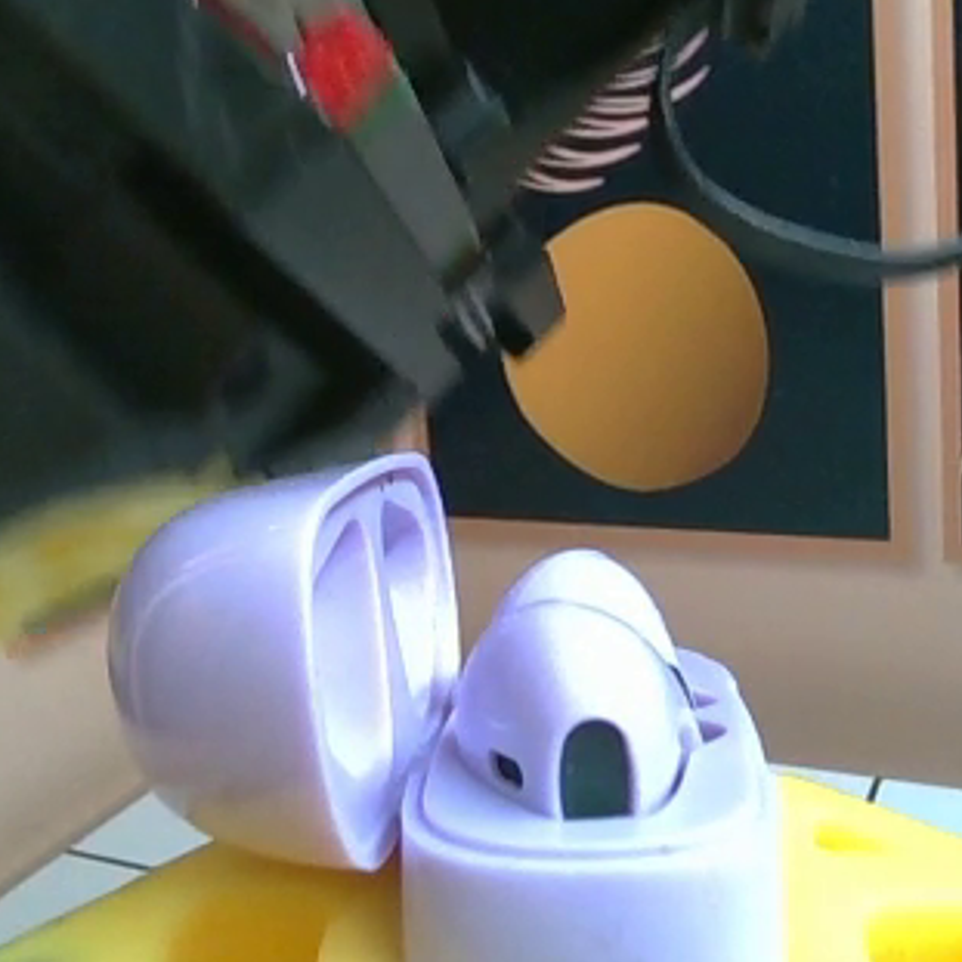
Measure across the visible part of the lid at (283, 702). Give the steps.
Actual size ≈ 2.1 cm
Opposite edges: (283, 481), (283, 858)
Apparent size = 858 − 481 = 377 px
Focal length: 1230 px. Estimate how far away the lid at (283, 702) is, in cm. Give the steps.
Depth = focal length × actual size ÷ apparent size = 1230 × 2.1 ÷ 377 = 6.9 cm
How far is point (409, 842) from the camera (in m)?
0.062
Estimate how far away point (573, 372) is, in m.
0.781
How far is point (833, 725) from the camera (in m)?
0.752
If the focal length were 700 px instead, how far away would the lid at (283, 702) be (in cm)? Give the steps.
Depth = focal length × actual size ÷ apparent size = 700 × 2.1 ÷ 377 = 3.9 cm
